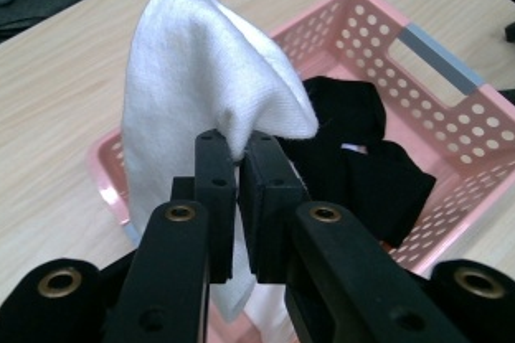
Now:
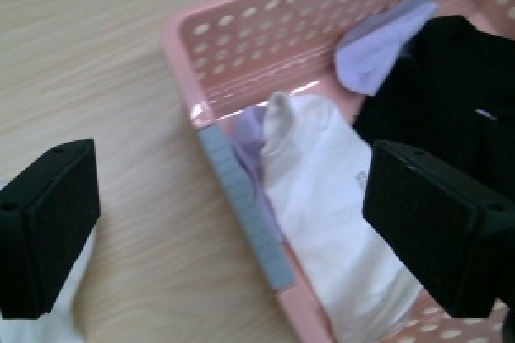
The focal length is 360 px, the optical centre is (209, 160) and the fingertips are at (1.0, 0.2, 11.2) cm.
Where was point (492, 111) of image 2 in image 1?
[358, 142]
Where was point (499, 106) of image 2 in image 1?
[362, 137]
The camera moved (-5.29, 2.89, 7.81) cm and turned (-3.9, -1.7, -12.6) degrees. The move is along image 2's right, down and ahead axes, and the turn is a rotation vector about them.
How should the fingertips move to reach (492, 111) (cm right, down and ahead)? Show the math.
In image 1: (358, 142)
Lens distortion: small
Without the rotation = (358, 142) rotated by (3.9, 1.7, 12.6) degrees = (374, 152)
Disparity in x = 374 - 492 = -118 px
Pixels from centre = 374 - 209 = 165 px
Depth = (focal length * move right - pixels from centre * move ahead) / disparity = (360 * (-5.29) - 165 * 7.81) / (-118) = (-1904.4 - 1288.65) / (-118) = -3193.05 / (-118) = 27.1 cm
Right of the camera ≈ 21.6 cm
Down from the camera ≈ -3.7 cm
Offset = (right, down, depth) - fingertips = (21.6, -3.7, 27.1) - (1.0, 0.2, 11.2) = (20.6, -3.9, 15.9) cm
Between the fingers? no
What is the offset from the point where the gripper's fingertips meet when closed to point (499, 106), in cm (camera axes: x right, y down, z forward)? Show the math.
In image 1: (362, 137)
Lens distortion: small
Without the rotation = (362, 137) rotated by (3.9, 1.7, 12.6) degrees = (379, 148)
Disparity in x = 379 - 499 = -120 px
Pixels from centre = 379 - 209 = 170 px
Depth = (focal length * move right - pixels from centre * move ahead) / disparity = (360 * (-5.29) - 170 * 7.81) / (-120) = (-1904.4 - 1327.7) / (-120) = -3232.1 / (-120) = 26.9 cm
Right of the camera ≈ 21.9 cm
Down from the camera ≈ -4.1 cm
Offset = (right, down, depth) - fingertips = (21.9, -4.1, 26.9) - (1.0, 0.2, 11.2) = (20.9, -4.3, 15.7) cm
Between the fingers? no
